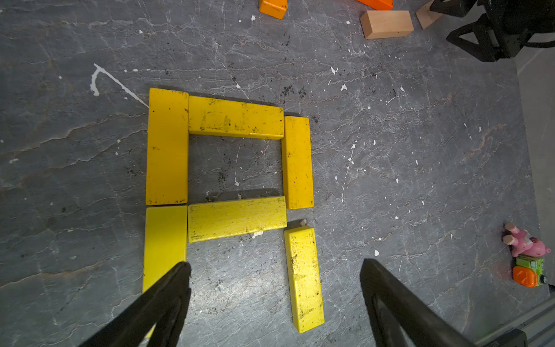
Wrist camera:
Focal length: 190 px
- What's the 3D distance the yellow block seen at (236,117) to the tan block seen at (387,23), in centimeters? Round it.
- 26 centimeters
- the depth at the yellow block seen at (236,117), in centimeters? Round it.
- 18 centimeters
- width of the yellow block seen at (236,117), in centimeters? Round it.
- 3 centimeters
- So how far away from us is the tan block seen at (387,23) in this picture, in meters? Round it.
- 0.27 meters
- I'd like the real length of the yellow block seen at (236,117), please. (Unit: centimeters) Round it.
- 9 centimeters
